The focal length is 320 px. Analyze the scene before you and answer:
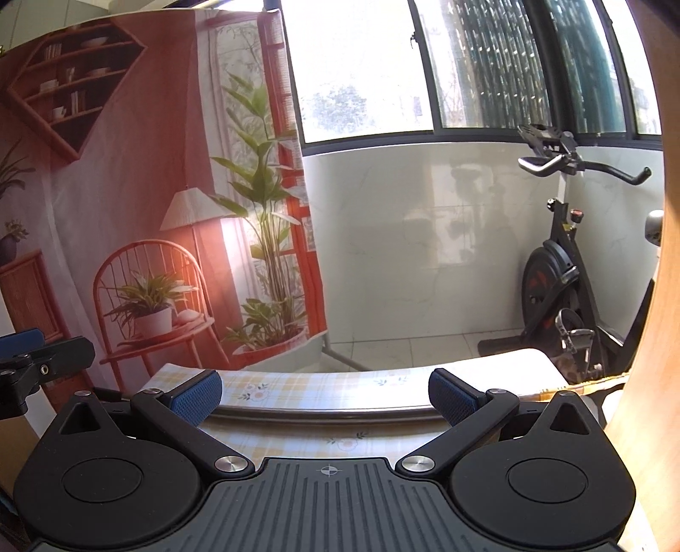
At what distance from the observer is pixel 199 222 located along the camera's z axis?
1024mm

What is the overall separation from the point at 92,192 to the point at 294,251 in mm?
815

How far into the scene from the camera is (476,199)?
1337mm

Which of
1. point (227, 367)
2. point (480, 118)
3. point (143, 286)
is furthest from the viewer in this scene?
point (480, 118)

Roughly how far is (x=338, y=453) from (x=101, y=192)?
100.2 cm

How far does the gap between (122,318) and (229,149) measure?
70.4 cm

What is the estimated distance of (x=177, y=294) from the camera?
1033 mm

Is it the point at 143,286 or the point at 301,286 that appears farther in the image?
the point at 301,286

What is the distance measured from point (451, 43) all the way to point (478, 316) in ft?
4.92

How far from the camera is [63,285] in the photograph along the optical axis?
773 millimetres

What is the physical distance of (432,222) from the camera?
1.42 metres

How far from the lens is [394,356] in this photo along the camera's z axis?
1.55 metres

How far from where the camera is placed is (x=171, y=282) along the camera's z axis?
101.1 centimetres

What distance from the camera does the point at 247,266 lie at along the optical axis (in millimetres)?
1176

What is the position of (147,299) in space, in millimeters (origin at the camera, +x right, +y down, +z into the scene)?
(-615, 8, 969)

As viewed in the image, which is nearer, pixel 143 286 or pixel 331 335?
pixel 143 286

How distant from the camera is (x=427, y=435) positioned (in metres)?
0.45

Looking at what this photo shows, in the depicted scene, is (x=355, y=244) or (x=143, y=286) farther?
(x=355, y=244)

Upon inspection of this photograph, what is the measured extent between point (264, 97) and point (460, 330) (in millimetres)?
1469

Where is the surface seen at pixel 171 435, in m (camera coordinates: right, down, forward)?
(-0.038, 0.033, 0.065)

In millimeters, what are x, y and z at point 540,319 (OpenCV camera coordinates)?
(888, 92, 1104)

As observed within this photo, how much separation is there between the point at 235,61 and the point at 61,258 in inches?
36.99

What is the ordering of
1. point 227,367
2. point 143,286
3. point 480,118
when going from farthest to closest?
point 480,118
point 227,367
point 143,286
